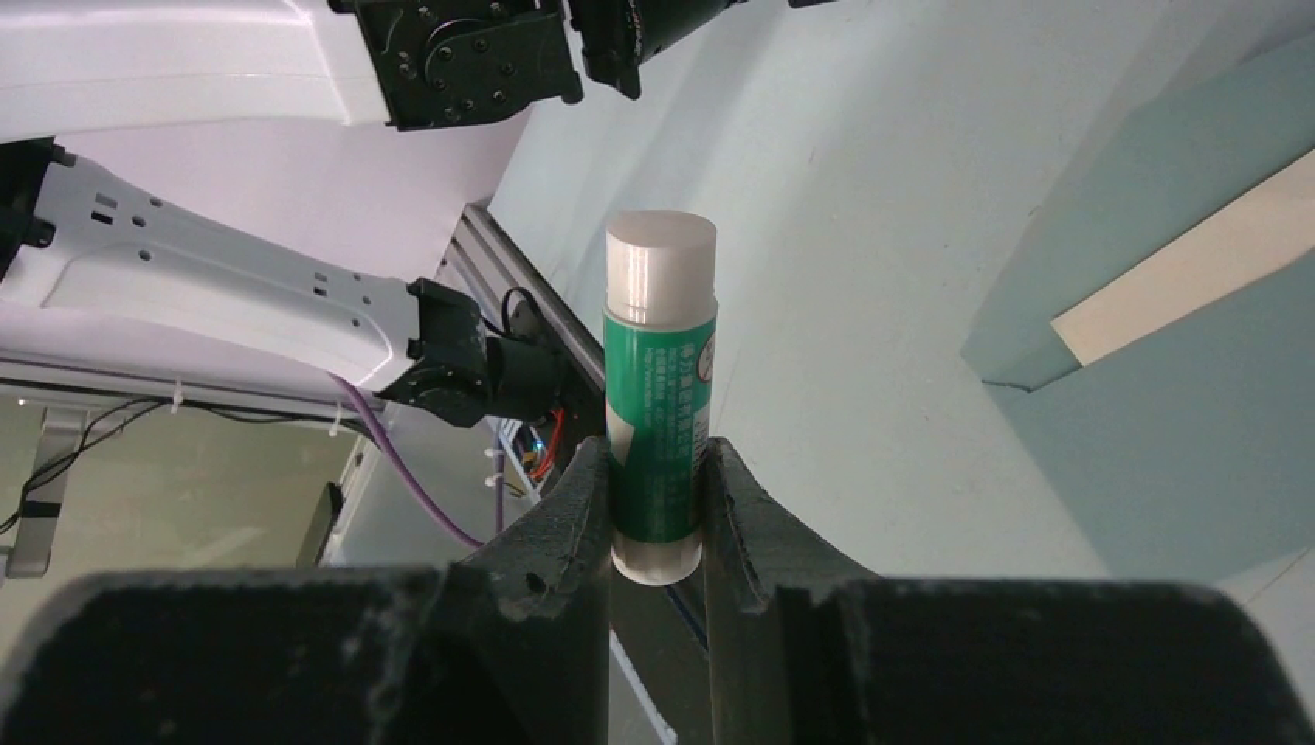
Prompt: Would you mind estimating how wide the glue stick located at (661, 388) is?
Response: 1.8 centimeters

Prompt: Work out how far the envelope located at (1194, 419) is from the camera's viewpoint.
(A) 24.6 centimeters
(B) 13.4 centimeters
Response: (A)

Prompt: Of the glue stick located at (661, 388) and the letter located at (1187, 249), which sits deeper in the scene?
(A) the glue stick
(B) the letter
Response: (B)

